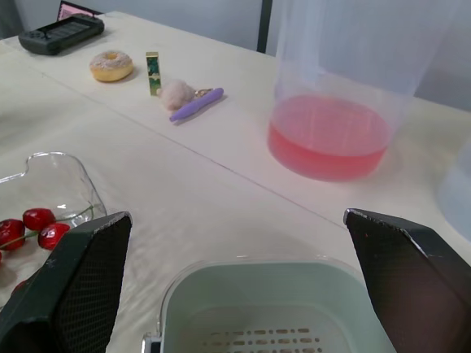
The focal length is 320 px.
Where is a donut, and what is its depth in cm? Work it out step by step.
Position in the image: (111, 65)
Edge pixels: (92, 72), (131, 59)
Size in pixels = √((131 - 92)² + (72 - 59)²) = 41 px
True size ≈ 8.0 cm
Distance = focal length · true size / size in pixels = 320 · 8.0 / 41 = 62.4 cm
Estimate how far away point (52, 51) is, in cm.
69.6
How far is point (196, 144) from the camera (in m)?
0.467
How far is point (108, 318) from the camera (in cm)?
7.9
